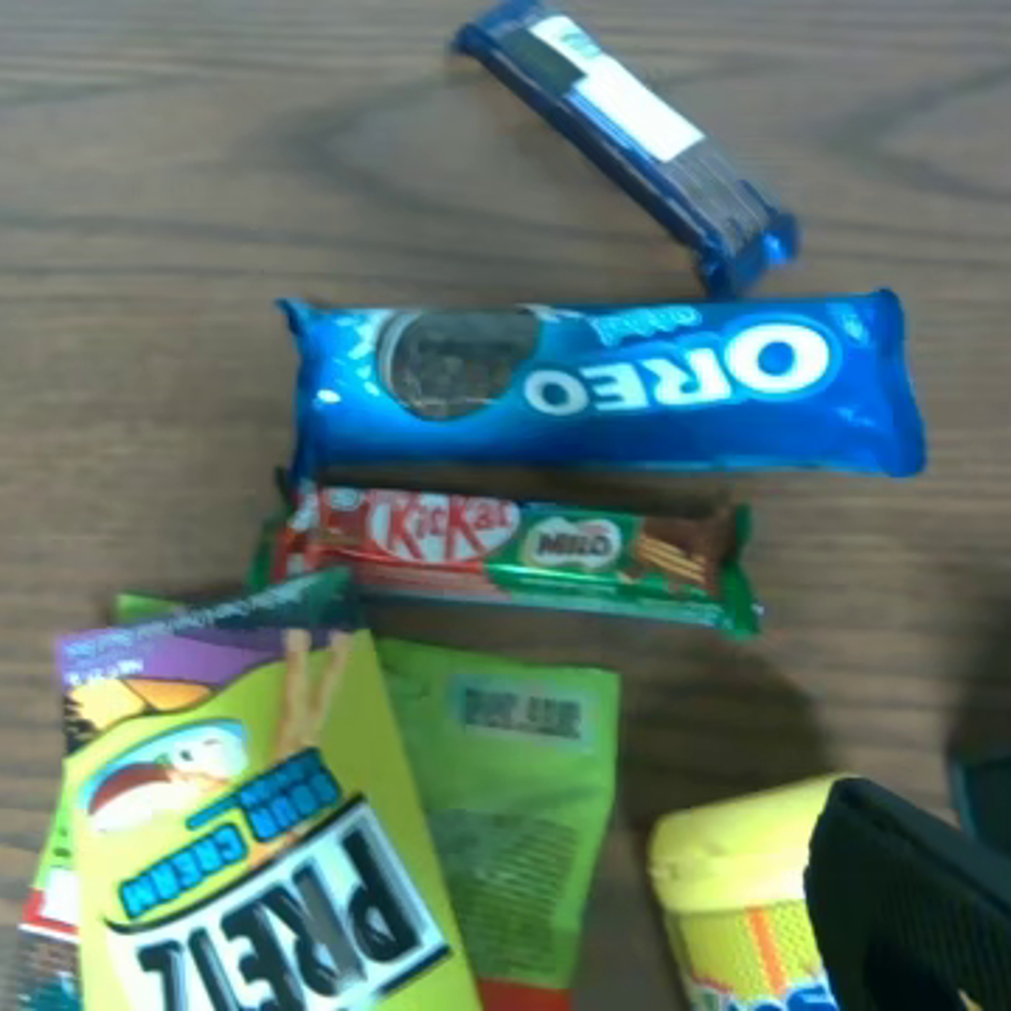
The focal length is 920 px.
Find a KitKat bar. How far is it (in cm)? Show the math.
Pixel: (428, 546)
Edges: (272, 522), (739, 571)
Span in pixels = √((739 − 272)² + (571 − 522)²) = 470 px
Physical span ≈ 13.0 cm
Depth = focal length × physical span ÷ span in pixels = 920 × 13.0 ÷ 470 = 25.4 cm
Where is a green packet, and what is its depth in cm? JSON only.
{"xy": [509, 725], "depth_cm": 24.7}
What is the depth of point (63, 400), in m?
0.291
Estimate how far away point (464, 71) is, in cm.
34.0
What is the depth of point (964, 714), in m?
0.251
